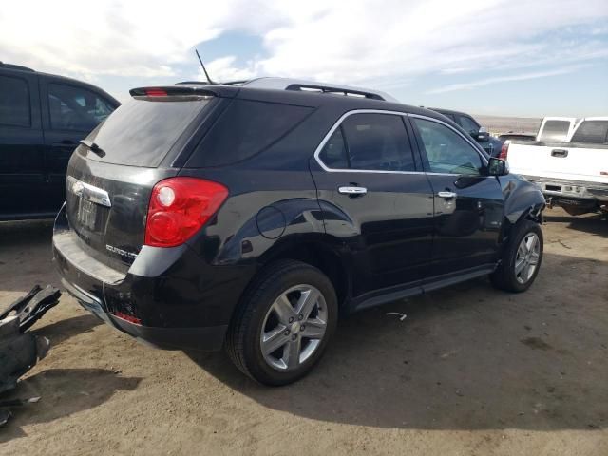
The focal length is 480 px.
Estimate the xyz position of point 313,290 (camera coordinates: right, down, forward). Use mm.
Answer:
(62, 384, 2969)

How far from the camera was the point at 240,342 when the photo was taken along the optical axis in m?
2.70

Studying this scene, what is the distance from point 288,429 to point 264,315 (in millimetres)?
620

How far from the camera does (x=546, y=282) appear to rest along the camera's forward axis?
17.2 feet

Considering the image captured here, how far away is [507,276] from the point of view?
15.4ft

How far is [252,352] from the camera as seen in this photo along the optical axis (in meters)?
2.74

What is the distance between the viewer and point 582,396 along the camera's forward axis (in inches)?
119

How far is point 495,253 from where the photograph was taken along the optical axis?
450 centimetres

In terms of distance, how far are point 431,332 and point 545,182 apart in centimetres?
516

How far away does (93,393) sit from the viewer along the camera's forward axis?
279cm

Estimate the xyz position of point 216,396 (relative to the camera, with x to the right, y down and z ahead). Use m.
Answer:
(-0.52, 1.00, 2.84)

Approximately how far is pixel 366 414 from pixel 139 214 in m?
1.68

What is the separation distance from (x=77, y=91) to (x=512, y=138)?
416 inches

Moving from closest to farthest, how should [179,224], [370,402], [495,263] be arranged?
1. [179,224]
2. [370,402]
3. [495,263]

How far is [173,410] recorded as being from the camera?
2688 mm

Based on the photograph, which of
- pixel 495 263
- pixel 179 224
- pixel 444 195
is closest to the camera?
pixel 179 224

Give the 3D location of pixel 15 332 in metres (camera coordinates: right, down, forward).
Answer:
(-1.76, 0.64, 2.94)

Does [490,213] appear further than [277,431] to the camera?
Yes

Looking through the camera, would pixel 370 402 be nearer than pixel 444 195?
Yes

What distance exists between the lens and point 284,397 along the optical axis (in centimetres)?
288

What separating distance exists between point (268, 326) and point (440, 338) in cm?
156

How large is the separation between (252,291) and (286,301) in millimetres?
257

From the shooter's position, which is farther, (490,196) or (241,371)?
(490,196)
